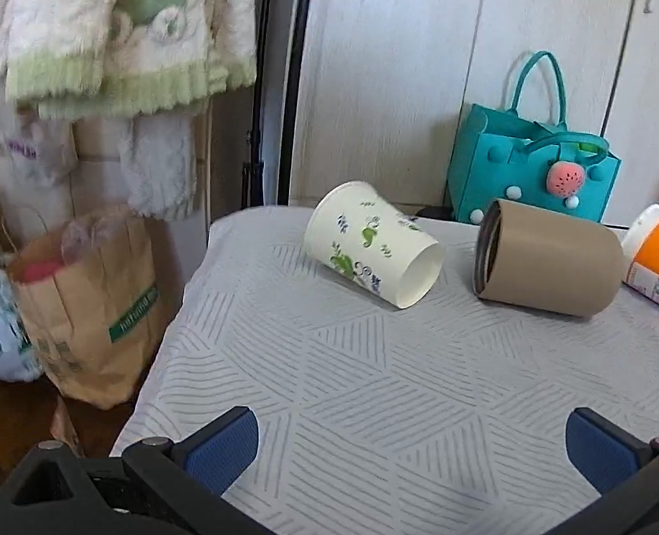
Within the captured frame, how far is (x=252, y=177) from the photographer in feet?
3.941

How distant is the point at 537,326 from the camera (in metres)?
0.321

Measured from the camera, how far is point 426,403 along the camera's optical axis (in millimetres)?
250

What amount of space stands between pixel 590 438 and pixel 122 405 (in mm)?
1061

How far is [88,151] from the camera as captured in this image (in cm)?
103.4

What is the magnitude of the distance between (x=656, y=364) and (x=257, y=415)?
0.281m

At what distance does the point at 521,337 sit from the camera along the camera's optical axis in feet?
1.013

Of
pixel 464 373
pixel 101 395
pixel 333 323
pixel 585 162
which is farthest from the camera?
pixel 101 395

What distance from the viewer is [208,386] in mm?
245

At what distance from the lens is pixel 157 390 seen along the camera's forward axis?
0.772 feet

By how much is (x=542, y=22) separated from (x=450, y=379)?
0.863 m

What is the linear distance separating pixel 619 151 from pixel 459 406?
994mm

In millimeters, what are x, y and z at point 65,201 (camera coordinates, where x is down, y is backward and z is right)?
(-174, -1090, -679)

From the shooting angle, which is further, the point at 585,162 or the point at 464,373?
the point at 585,162

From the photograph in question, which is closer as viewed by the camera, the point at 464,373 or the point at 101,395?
the point at 464,373

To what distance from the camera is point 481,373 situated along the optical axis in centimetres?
27.4

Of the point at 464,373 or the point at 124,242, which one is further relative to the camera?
the point at 124,242

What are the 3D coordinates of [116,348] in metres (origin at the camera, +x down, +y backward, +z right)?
(0.152, -0.884, -0.429)

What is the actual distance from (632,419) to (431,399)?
0.129 meters

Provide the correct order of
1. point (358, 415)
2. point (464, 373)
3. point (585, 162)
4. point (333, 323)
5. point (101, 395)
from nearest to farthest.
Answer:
point (358, 415) → point (464, 373) → point (333, 323) → point (585, 162) → point (101, 395)

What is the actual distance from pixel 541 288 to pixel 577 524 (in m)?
0.282

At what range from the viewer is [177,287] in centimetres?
119.1

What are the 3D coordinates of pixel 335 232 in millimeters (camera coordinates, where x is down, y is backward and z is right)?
(-24, -325, 4)
